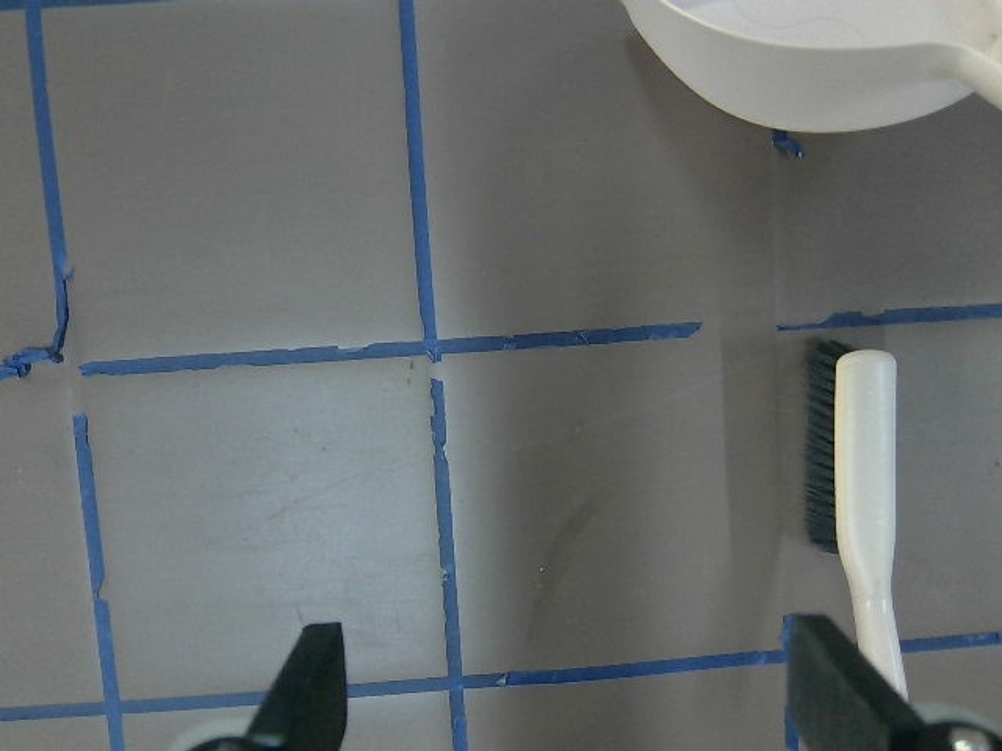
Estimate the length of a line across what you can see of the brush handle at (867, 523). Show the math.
Actual size ≈ 3.7 cm
Edges: (836, 525), (894, 523)
Apparent size = √((894 − 836)² + (525 − 523)²) = 58 px
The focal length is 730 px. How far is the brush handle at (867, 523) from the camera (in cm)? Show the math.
Distance from the camera = focal length × actual size ÷ apparent size = 730 × 3.7 ÷ 58 = 46.6 cm
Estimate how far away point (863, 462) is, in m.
0.456
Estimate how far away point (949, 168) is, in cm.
49.3
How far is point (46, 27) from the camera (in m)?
0.463
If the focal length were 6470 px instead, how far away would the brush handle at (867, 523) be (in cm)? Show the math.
Distance from the camera = focal length × actual size ÷ apparent size = 6470 × 3.7 ÷ 58 = 412.7 cm
